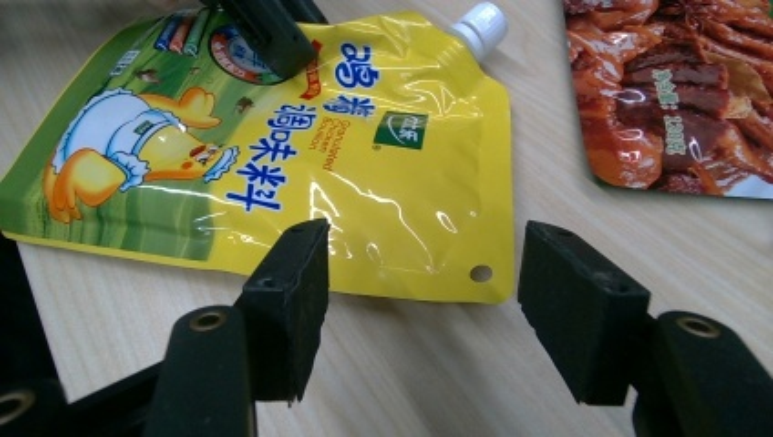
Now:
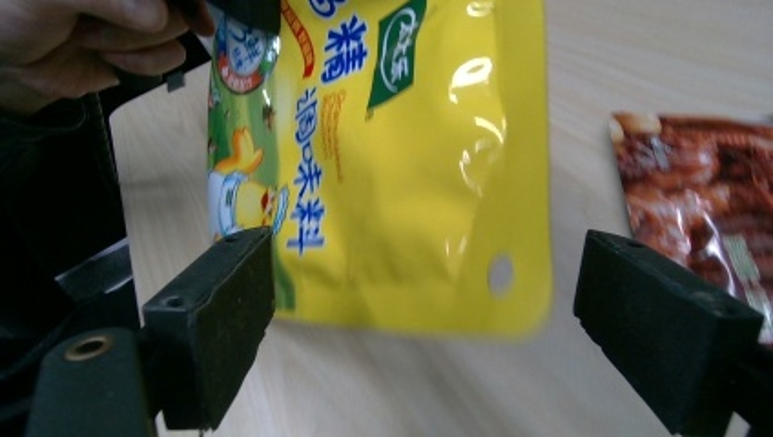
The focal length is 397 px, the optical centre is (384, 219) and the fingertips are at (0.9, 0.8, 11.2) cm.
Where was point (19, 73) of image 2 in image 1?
out of view
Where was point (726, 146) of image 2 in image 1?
out of view
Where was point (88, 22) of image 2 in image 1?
out of view
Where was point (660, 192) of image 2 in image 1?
[600, 29]
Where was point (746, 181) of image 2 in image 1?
[679, 20]
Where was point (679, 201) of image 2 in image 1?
[616, 37]
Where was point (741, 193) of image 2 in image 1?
[673, 31]
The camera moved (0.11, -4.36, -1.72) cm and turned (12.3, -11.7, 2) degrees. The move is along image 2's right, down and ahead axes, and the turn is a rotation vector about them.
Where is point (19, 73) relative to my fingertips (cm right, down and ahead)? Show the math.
Same point in image 1: out of view, so can't triangulate
Estimated depth ≈ 19.5 cm
Right of the camera ≈ -18.1 cm
Down from the camera ≈ -7.2 cm
From the fingertips = (right, down, depth) − fingertips = (-18.1, -7.2, 19.5) − (0.9, 0.8, 11.2) = (-19.0, -8.0, 8.3) cm
Would the fingertips close on that exact spot? no
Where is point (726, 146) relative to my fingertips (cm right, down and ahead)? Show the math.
Same point in image 1: out of view, so can't triangulate
Estimated depth ≈ 20.5 cm
Right of the camera = (x − centre x) × depth / focal length = (726 − 384) × 20.5 / 397 = 17.7 cm
Down from the camera = (y − centre y) × depth / focal length = (146 − 219) × 20.5 / 397 = -3.8 cm
From the fingertips = (right, down, depth) − fingertips = (17.7, -3.8, 20.5) − (0.9, 0.8, 11.2) = (16.8, -4.6, 9.3) cm
Would the fingertips close on that exact spot? no
